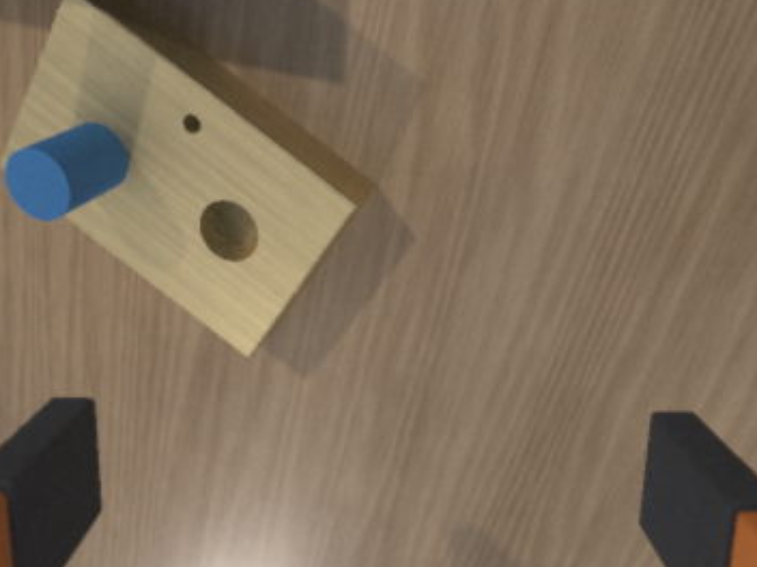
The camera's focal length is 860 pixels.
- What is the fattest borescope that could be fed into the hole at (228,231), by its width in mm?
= 14
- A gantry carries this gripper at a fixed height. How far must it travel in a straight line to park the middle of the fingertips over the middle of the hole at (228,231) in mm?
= 51
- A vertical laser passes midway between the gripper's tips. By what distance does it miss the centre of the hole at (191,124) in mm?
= 68
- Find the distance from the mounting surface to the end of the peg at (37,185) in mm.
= 21
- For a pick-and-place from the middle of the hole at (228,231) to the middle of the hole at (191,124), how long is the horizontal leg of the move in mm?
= 24
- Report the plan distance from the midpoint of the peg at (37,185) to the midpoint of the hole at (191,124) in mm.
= 26
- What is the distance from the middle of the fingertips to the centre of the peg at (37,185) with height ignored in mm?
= 85
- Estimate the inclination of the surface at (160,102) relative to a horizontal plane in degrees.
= 0
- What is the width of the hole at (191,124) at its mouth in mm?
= 4
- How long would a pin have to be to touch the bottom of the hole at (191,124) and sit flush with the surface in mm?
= 5
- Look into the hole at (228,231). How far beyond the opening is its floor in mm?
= 9
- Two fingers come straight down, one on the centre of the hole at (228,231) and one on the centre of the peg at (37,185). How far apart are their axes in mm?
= 34
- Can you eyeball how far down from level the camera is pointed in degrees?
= 60
